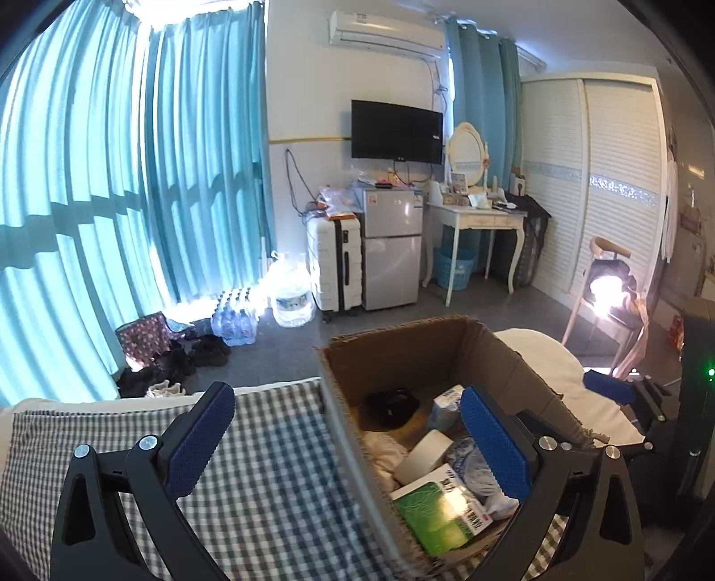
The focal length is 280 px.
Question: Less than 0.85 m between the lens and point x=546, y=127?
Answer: no

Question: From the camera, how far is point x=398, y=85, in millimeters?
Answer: roughly 1498 mm

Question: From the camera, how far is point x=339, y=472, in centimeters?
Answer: roughly 32.2 cm

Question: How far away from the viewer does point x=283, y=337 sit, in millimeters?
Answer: roughly 1636 mm

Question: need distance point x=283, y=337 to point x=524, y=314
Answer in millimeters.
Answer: roughly 1730 mm

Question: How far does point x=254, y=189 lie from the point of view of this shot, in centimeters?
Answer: roughly 170.8 cm

